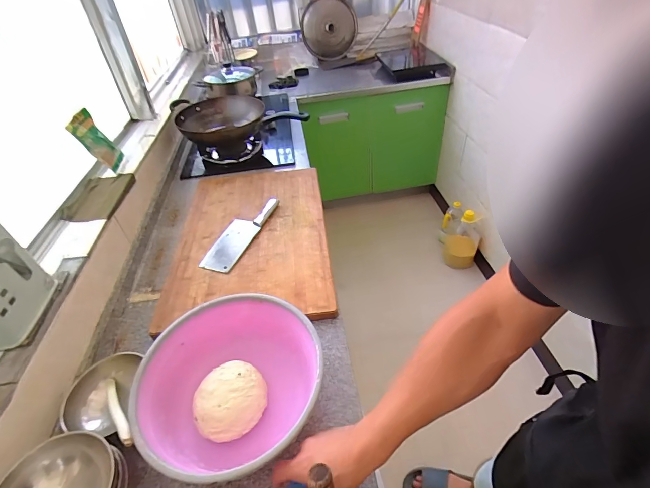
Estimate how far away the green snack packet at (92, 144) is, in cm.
93.9
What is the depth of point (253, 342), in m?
0.52
